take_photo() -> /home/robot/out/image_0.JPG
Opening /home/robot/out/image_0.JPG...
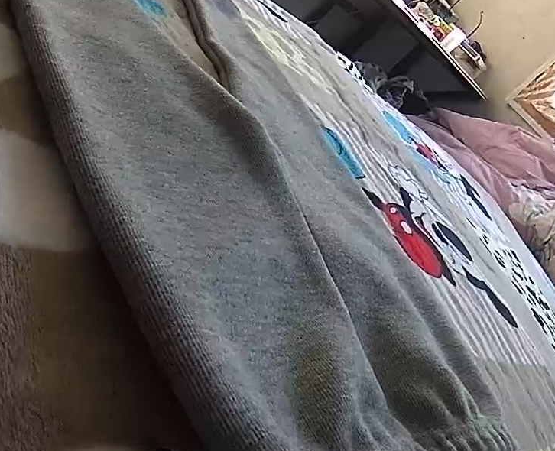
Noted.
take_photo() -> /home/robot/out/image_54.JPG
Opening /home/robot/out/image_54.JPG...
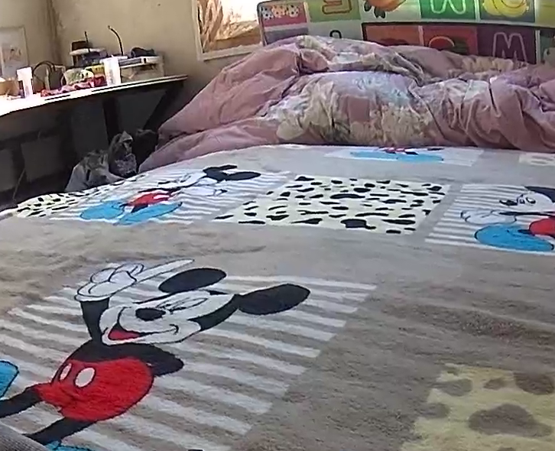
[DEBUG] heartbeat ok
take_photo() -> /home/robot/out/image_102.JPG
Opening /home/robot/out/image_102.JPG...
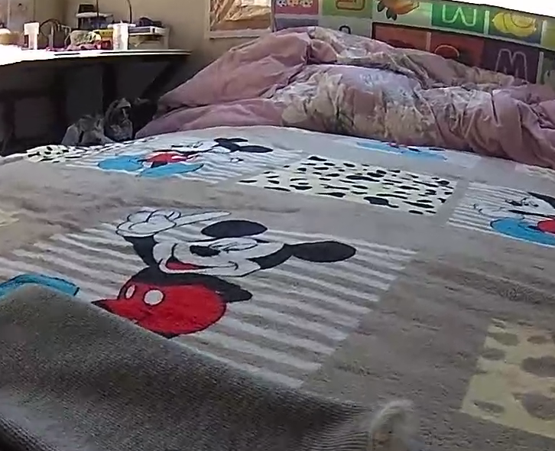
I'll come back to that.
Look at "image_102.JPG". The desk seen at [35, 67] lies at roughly 1.408 m from the camera.
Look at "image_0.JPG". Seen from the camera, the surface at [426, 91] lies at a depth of 2.161 m.
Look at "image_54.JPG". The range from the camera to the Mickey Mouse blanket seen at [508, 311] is 0.407 m.
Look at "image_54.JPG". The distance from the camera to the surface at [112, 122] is 2.165 m.
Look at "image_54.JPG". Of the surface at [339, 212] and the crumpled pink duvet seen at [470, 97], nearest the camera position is the surface at [339, 212].
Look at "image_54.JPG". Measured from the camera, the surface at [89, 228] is 0.783 m away.
